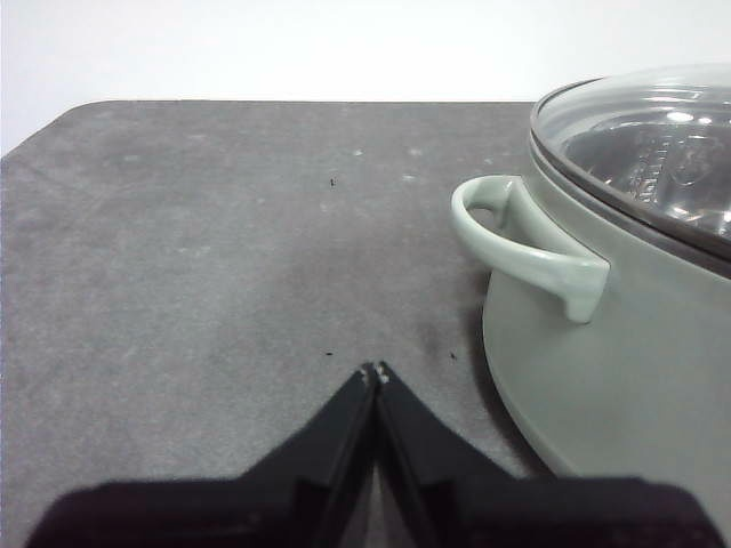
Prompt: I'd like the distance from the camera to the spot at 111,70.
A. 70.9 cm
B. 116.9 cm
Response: A.

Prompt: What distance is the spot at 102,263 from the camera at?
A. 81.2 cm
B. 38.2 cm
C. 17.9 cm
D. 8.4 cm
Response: B.

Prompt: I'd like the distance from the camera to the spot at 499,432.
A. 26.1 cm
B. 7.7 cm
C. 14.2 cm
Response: A.

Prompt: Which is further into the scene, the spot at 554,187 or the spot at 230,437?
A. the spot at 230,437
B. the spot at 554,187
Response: A.

